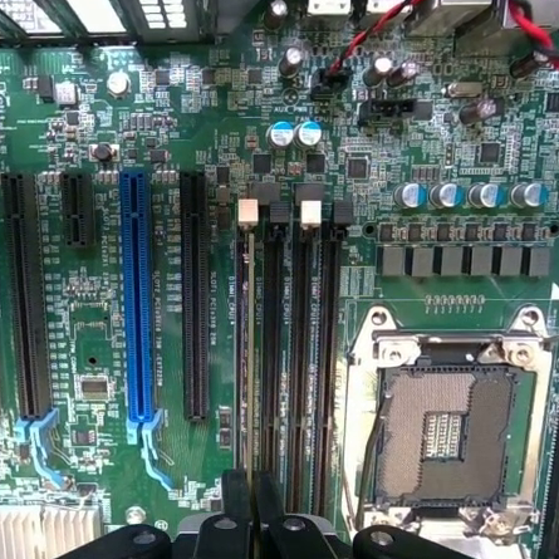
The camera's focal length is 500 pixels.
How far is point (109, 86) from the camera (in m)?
0.169
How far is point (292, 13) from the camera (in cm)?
16.3
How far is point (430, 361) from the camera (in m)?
0.185
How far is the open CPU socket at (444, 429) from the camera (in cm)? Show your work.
Physical size ≈ 8.1 cm
Edge pixels: (339, 420), (541, 439)
Apparent size = sqrt((541 - 339)^2 + (439 - 420)^2) = 203 px
Distance = focal length * physical size / apparent size = 500 * 8.1 / 203 = 20.0 cm
